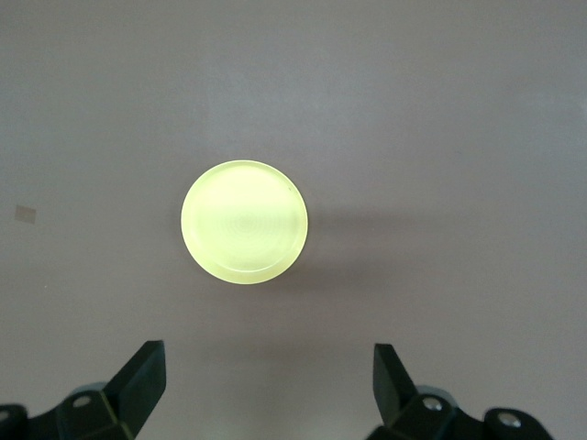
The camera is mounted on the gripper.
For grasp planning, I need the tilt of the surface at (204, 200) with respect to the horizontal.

6°

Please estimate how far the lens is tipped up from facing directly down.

10°

